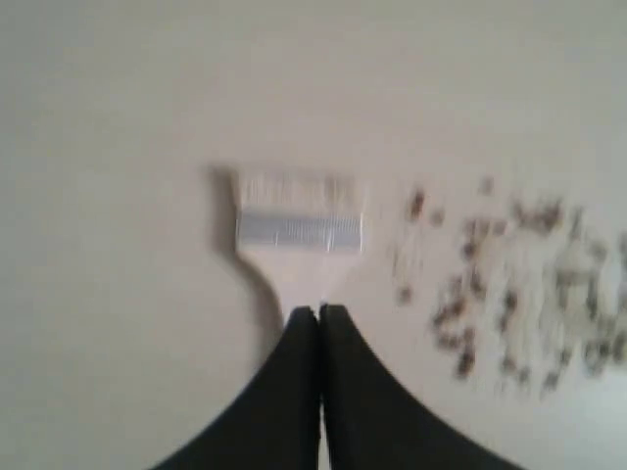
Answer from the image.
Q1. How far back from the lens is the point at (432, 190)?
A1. Around 0.379 m.

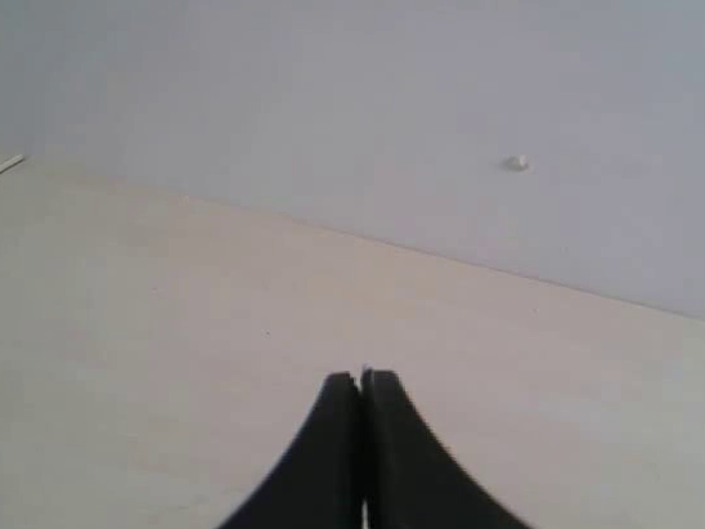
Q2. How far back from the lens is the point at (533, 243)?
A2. Around 0.685 m.

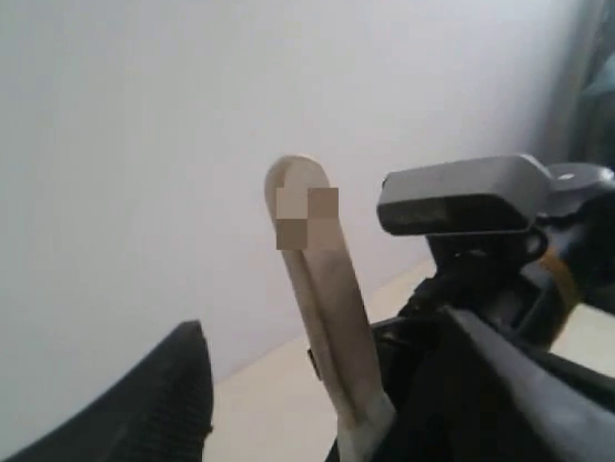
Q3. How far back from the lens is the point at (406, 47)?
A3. Around 0.671 m.

